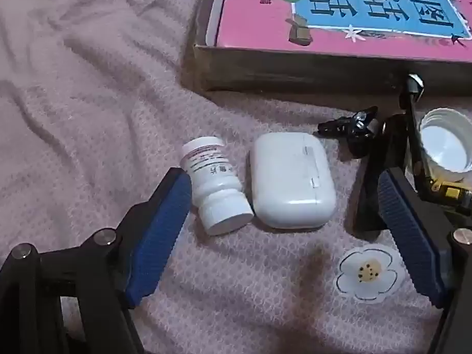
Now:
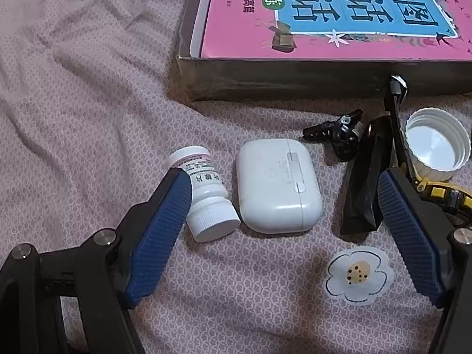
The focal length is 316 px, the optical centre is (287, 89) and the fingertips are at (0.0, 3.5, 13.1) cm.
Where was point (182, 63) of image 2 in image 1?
[199, 51]
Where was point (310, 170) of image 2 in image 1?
[325, 165]
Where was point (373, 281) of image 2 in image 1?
[383, 280]
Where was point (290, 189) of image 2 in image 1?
[304, 184]
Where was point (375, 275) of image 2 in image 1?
[385, 273]
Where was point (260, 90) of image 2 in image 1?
[276, 82]
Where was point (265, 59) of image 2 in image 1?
[281, 52]
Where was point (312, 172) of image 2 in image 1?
[326, 167]
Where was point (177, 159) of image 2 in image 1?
[190, 150]
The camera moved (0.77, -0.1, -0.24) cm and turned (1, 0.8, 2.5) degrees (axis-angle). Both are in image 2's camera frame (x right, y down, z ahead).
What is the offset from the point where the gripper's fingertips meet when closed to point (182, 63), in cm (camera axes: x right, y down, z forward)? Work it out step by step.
Same point in image 1: (199, 51)
Lens distortion: too large to triangulate
Depth by eye ≈ 18.5 cm
Right of the camera ≈ -6.4 cm
Down from the camera ≈ -1.6 cm
Offset = (right, down, depth) − fingertips = (-6.4, -1.6, 18.5) − (0.0, 3.5, 13.1) = (-6.4, -5.1, 5.4) cm
Between the fingers? no
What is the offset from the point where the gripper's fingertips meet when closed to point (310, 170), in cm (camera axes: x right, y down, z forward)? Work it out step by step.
Same point in image 1: (325, 165)
Lens distortion: small
With the camera's turn undone = (325, 165) rotated by (-1, -0.8, -2.5) degrees = (324, 169)
Parallax in x = 324 − 310 = 14 px
Pixels from centre = 324 − 287 = 37 px
Depth = (focal length × move right − pixels from centre × move ahead) / parallax = (316 × 0.77 − 37 × (-0.24)) / 14 = (243.32 − (-8.88)) / 14 = 252.2 / 14 = 18.0 cm
Right of the camera ≈ 1.4 cm
Down from the camera ≈ 4.8 cm
Offset = (right, down, depth) − fingertips = (1.4, 4.8, 18.0) − (0.0, 3.5, 13.1) = (1.4, 1.3, 4.9) cm
Between the fingers? no
